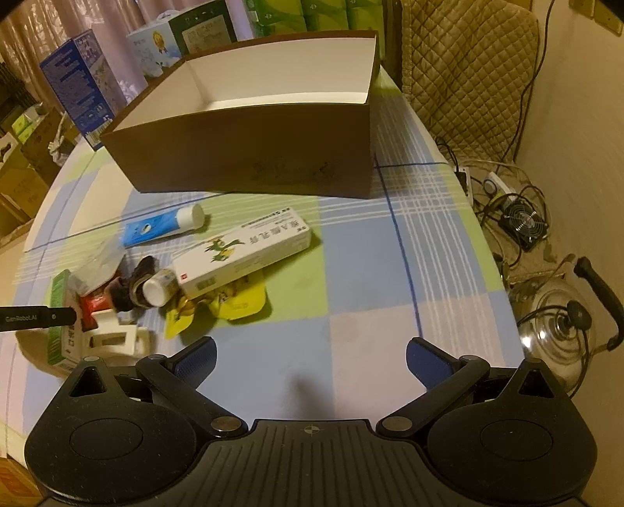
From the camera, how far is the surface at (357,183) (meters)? I'd say 0.288 meters.
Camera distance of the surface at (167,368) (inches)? Roughly 3.3 inches.
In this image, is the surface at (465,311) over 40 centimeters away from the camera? no
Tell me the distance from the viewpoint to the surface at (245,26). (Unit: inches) I'd say 16.3 inches.
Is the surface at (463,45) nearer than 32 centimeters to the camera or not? no
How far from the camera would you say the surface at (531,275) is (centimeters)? About 54.9 centimeters from the camera.
